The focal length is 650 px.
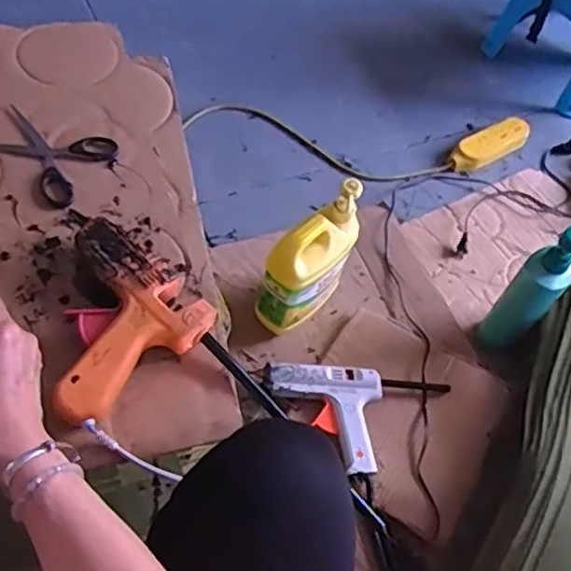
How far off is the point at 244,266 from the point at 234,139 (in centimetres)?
28.9

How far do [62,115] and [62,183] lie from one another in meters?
0.103

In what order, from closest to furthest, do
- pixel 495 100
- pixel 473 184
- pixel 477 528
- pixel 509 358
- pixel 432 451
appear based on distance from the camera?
pixel 477 528
pixel 432 451
pixel 509 358
pixel 473 184
pixel 495 100

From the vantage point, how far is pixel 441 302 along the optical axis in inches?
43.15

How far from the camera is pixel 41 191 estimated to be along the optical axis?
26.68 inches

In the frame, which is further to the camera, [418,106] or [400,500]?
[418,106]

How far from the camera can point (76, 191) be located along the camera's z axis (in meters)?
0.679

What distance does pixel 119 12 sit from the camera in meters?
1.429

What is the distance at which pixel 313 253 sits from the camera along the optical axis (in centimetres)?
87.8

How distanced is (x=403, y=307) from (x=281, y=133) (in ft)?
1.445

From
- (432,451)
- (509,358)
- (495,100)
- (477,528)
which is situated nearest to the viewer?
(477,528)

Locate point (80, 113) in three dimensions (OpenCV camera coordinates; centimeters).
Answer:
(-23.4, -19.6, 73.8)

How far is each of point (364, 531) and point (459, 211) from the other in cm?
63.6

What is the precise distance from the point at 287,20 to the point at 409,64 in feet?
1.012

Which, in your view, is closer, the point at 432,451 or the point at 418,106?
the point at 432,451

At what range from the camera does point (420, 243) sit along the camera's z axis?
1.168 metres

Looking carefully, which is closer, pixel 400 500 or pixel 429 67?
pixel 400 500

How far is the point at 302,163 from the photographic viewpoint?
1252 mm

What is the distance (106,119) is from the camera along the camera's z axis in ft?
2.421

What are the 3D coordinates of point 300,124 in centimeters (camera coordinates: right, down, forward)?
(3.0, -32.1, 131.6)

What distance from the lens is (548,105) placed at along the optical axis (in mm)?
1414

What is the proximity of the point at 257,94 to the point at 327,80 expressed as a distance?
0.161 m

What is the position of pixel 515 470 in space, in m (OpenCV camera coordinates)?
(0.291, 0.236, 0.830)
